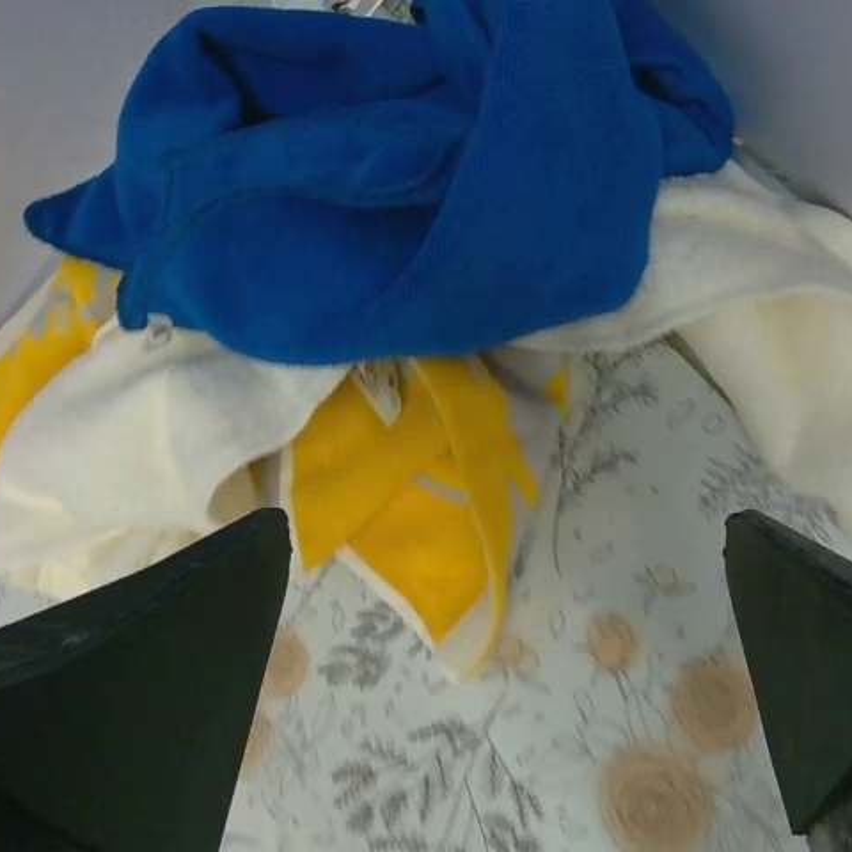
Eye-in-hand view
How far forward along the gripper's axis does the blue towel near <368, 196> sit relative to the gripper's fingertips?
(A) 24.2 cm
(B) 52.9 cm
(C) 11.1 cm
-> (C)
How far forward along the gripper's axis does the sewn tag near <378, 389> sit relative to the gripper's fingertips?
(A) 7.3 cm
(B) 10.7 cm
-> (B)
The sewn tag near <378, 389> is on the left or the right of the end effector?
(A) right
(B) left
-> (B)
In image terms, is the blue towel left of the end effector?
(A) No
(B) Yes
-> (B)
